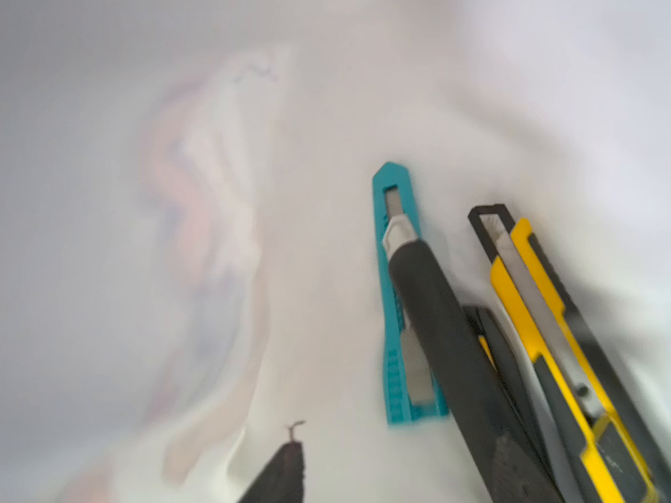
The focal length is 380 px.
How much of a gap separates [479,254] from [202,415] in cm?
22.2

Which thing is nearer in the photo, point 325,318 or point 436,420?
point 436,420

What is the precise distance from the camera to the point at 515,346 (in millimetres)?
174

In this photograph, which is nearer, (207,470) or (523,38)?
(523,38)

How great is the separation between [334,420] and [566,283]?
0.149 m

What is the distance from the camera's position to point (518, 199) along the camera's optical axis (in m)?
0.192

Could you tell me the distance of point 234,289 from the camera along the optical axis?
11.68 inches

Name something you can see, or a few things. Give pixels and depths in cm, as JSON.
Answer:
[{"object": "teal knife", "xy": [393, 392], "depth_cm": 19.6}, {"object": "yellow knife", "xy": [549, 344], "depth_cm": 15.5}]

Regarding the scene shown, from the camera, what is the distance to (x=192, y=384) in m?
0.302

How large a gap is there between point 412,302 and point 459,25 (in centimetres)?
16.9

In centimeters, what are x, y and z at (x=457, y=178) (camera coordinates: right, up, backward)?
(7.2, 4.0, -21.4)

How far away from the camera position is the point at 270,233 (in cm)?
28.8

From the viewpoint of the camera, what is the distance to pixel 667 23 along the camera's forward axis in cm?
16.7

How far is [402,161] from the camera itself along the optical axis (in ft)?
0.778

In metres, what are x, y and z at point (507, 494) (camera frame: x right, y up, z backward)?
(0.038, -0.051, -0.080)

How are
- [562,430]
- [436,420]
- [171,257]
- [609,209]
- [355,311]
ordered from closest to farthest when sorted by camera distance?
1. [562,430]
2. [609,209]
3. [436,420]
4. [355,311]
5. [171,257]

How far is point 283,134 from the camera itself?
11.82 inches

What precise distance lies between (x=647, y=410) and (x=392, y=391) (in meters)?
0.115
